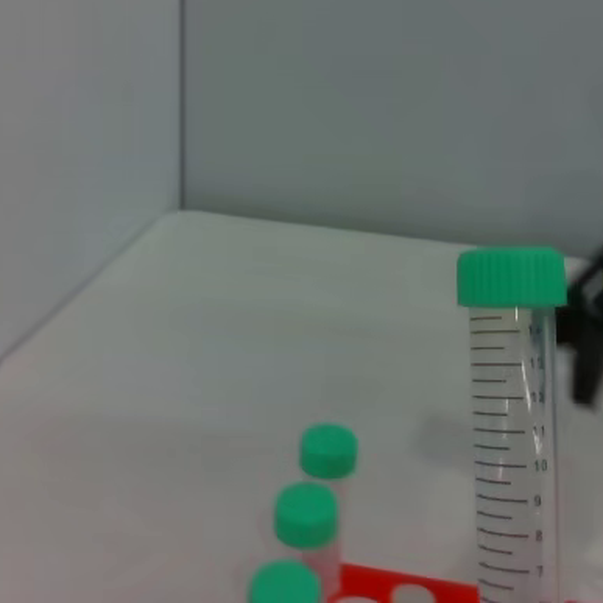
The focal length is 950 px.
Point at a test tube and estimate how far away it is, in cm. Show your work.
Position in the image: (307, 524)
Edges: (282, 542), (338, 539)
Size in pixels = √((338 - 282)² + (542 - 539)²) = 56 px
Actual size ≈ 1.8 cm
Depth = focal length · actual size / size in pixels = 950 · 1.8 / 56 = 30.5 cm
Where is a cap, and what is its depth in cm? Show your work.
Position in the image: (327, 446)
Edges: (299, 451), (357, 451)
Size in pixels = 357 - 299 = 58 px
Actual size ≈ 2.0 cm
Depth = focal length · actual size / size in pixels = 950 · 2.0 / 58 = 32.8 cm
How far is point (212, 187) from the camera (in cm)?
84.3
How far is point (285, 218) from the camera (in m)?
0.843
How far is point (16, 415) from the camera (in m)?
0.539
